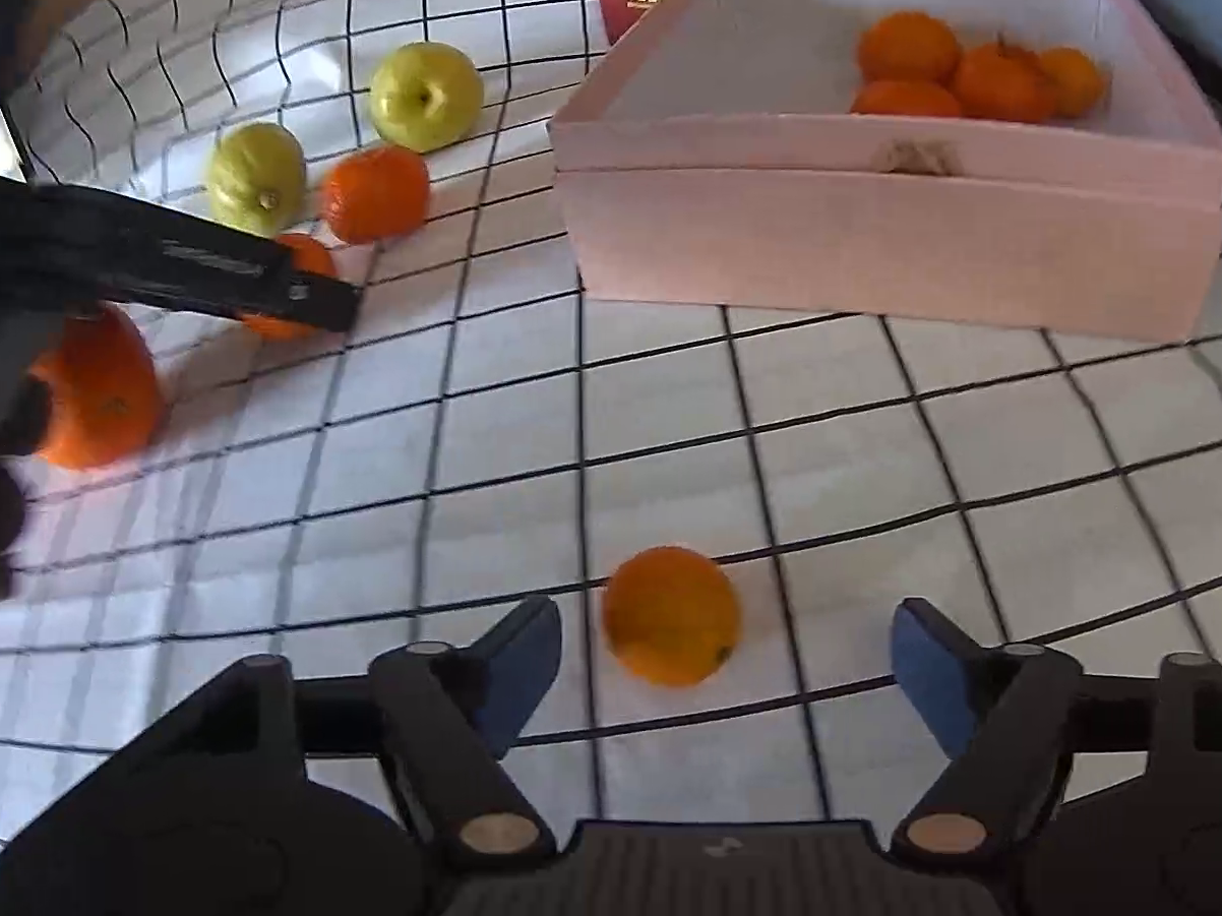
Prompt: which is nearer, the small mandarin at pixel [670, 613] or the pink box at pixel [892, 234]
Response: the small mandarin

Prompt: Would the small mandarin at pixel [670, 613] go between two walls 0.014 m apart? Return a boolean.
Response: false

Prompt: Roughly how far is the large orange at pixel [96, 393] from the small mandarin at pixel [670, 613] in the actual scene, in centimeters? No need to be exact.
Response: around 23 cm

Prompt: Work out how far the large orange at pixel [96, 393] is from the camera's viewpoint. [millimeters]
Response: around 208 mm

